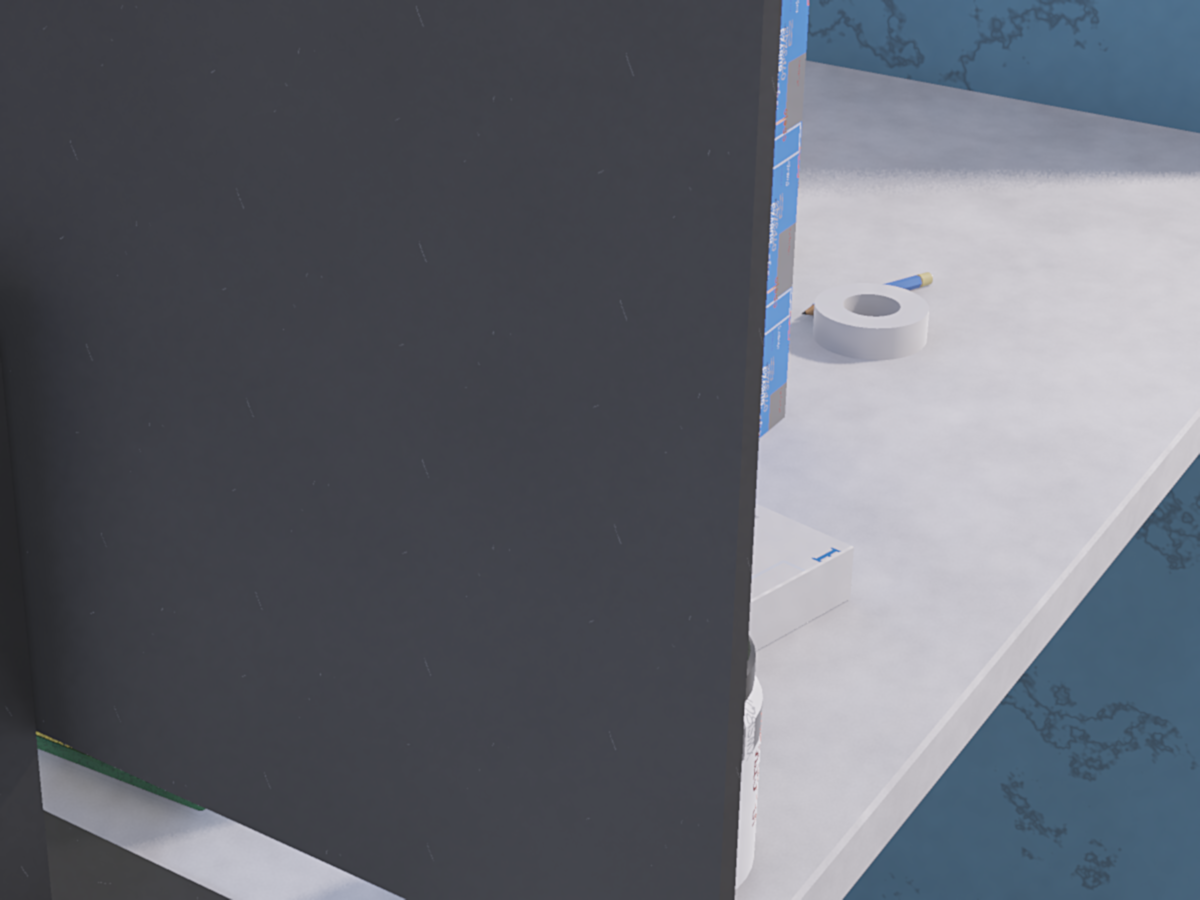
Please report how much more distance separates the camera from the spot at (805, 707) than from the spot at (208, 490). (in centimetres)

The distance from the camera to the spot at (805, 707) exceeds that to the spot at (208, 490) by 35.1 centimeters.

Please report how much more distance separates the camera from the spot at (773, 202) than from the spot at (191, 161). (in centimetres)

The distance from the camera to the spot at (773, 202) exceeds that to the spot at (191, 161) by 56.6 centimeters.

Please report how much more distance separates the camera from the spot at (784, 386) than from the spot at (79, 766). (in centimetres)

The distance from the camera to the spot at (784, 386) exceeds that to the spot at (79, 766) by 28.9 centimeters.

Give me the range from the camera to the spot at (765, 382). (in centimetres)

The spot at (765, 382) is at a depth of 128.0 centimeters.

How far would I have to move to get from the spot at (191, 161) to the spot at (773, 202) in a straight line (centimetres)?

The distance separating the spot at (191, 161) and the spot at (773, 202) is roughly 59.9 centimeters.

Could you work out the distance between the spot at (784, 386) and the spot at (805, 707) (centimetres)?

Measured in 3D, the distance from the spot at (784, 386) to the spot at (805, 707) is 27.7 centimeters.

